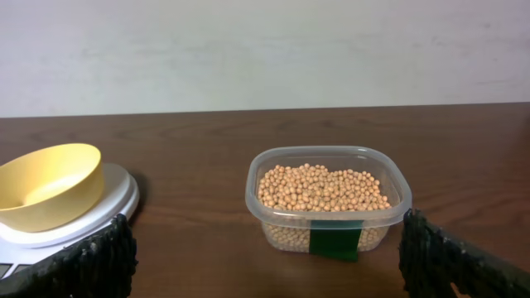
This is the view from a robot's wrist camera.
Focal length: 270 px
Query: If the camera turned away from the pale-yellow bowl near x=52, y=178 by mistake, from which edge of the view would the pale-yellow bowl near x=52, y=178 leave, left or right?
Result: left
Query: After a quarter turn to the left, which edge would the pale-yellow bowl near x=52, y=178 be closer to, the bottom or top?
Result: bottom
